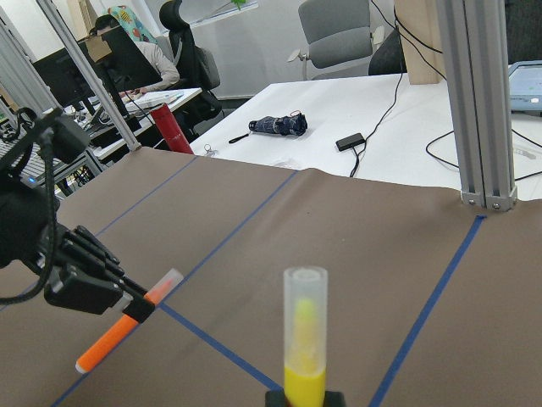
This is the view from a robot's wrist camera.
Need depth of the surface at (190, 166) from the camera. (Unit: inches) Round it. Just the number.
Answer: 44
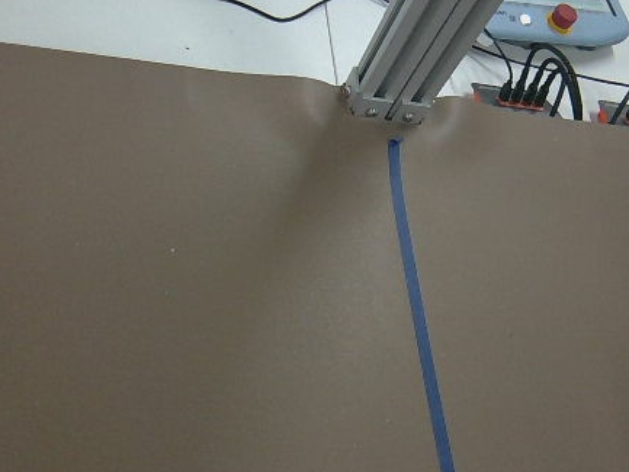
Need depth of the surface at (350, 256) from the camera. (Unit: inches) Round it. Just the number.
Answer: 19
